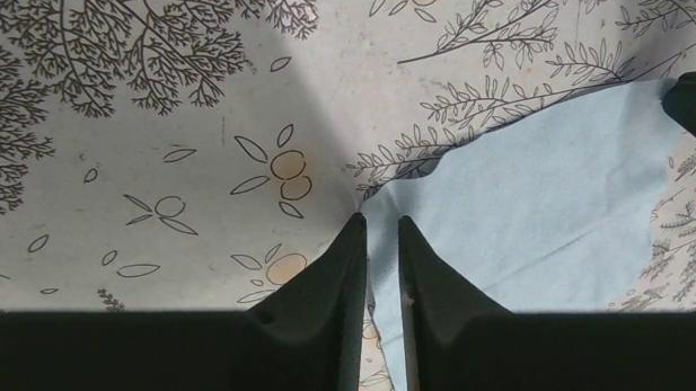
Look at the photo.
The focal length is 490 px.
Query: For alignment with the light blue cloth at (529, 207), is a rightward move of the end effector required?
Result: yep
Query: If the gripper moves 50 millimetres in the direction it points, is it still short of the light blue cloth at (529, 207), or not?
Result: nope
